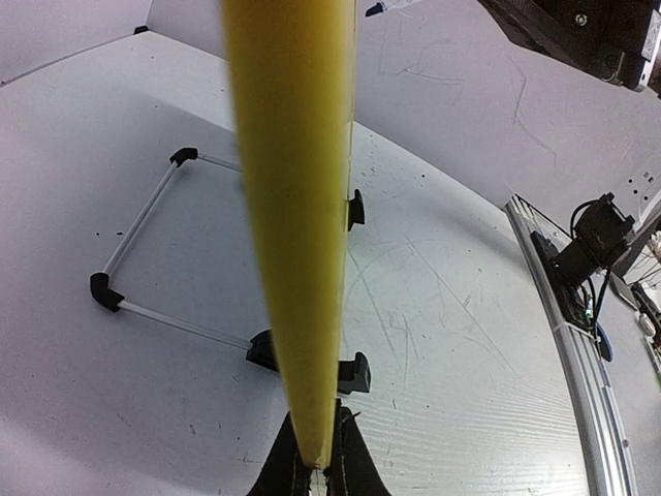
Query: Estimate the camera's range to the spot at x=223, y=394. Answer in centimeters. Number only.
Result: 17.4
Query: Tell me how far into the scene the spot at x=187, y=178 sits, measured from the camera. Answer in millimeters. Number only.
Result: 279
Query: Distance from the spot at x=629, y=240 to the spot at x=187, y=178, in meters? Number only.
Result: 0.561
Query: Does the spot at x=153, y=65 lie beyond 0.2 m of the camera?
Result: Yes.
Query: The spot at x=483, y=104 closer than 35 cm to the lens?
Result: No.
